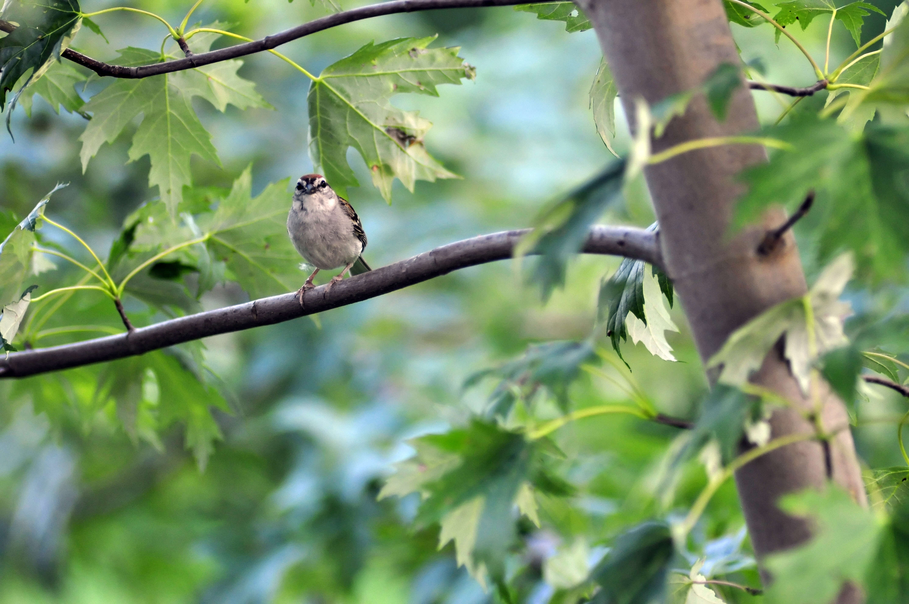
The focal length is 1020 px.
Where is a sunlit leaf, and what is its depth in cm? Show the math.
Position in the image: (374, 115)
Edge pixels: (329, 182), (433, 36)
Size in pixels = sqrt((433 - 329)^2 + (182 - 36)^2) = 179 px
True size ≈ 14.0 cm
Depth = focal length * true size / size in pixels = 1020 * 14.0 / 179 = 79.8 cm
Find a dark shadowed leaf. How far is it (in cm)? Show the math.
Position in the image: (569, 227)
Edge pixels: (531, 279), (620, 159)
Size in pixels = sqrt((620 - 531)^2 + (279 - 159)^2) = 149 px
True size ≈ 8.1 cm
Depth = focal length * true size / size in pixels = 1020 * 8.1 / 149 = 55.4 cm
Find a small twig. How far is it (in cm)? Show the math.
Position in the image: (790, 88)
Edge pixels: (748, 86), (825, 87)
Size in pixels = sqrt((825 - 748)^2 + (87 - 86)^2) = 77 px
True size ≈ 5.1 cm
Depth = focal length * true size / size in pixels = 1020 * 5.1 / 77 = 67.6 cm
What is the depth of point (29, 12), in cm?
75.3
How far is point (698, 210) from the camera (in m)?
0.59
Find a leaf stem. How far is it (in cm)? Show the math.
Position in the image: (731, 470)
Edge pixels: (680, 534), (811, 432)
Size in pixels = sqrt((811 - 680)^2 + (534 - 432)^2) = 166 px
True size ≈ 8.7 cm
Depth = focal length * true size / size in pixels = 1020 * 8.7 / 166 = 53.5 cm
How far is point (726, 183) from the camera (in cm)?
58.8
